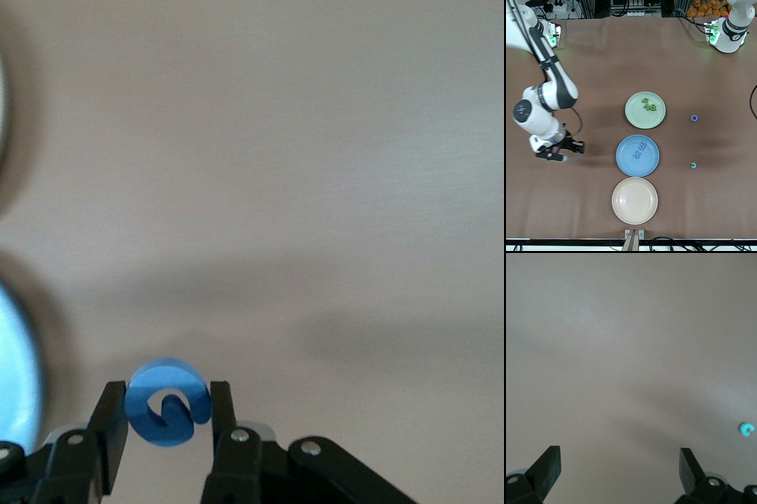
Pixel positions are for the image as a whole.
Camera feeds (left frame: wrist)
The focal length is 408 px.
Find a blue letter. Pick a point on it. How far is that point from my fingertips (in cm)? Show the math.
Where the fingertips would meet: pixel (167, 401), depth ≈ 16.4 cm
Blue letter: pixel (167, 404), depth ≈ 14.5 cm
Ahead = object depth - fingertip depth = 14.5 - 16.4 = -1.9 cm
Right of the fingertips ≈ 0.1 cm
Down from the fingertips ≈ -0.6 cm
Distance = √(ahead² + right² + down²) = √((-1.9)² + 0.1² + (-0.6)²) = 2.0 cm
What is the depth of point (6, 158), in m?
0.29
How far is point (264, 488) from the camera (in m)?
0.10
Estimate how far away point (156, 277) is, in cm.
26.4
